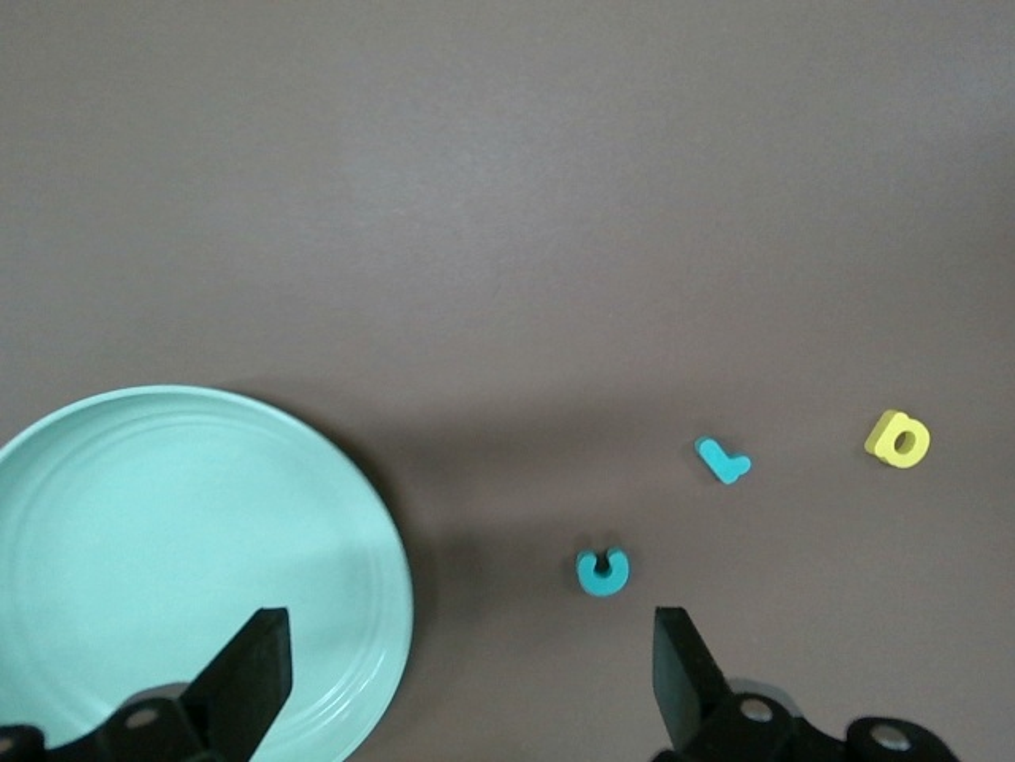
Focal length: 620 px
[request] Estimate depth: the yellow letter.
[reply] 0.304 m
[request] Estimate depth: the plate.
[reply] 0.279 m
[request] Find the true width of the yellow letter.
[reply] 0.028 m
